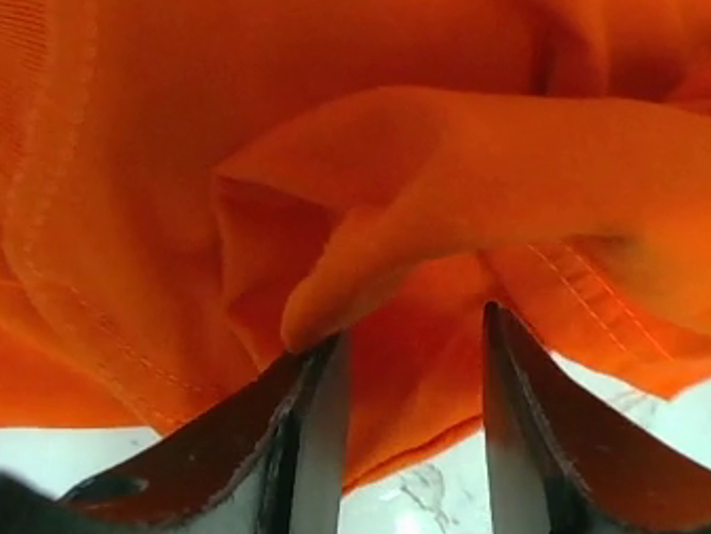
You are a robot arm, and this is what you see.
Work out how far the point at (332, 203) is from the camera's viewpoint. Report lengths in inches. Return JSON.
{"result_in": 5.7}
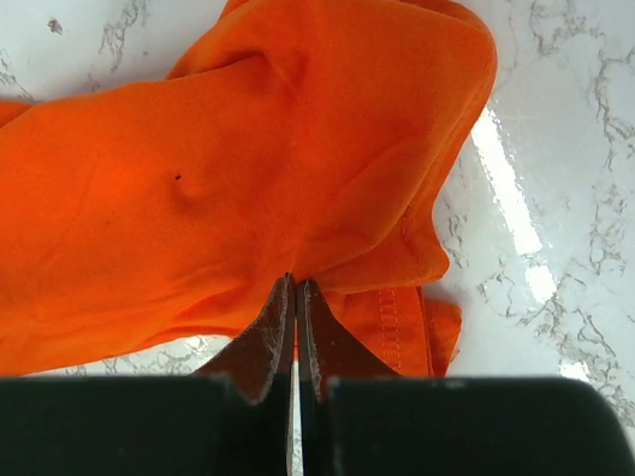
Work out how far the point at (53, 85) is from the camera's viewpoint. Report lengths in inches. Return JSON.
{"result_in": 8.0}
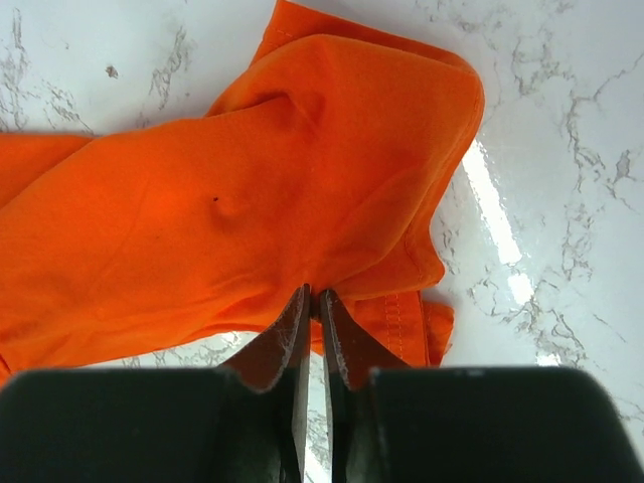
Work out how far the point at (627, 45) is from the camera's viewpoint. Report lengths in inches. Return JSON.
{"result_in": 5.8}
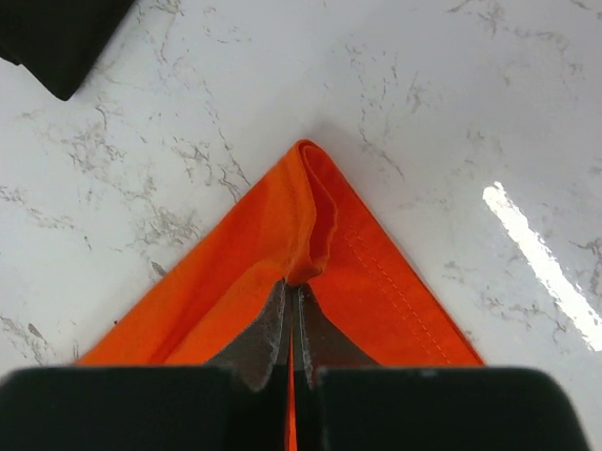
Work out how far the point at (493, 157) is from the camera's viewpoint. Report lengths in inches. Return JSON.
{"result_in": 6.8}
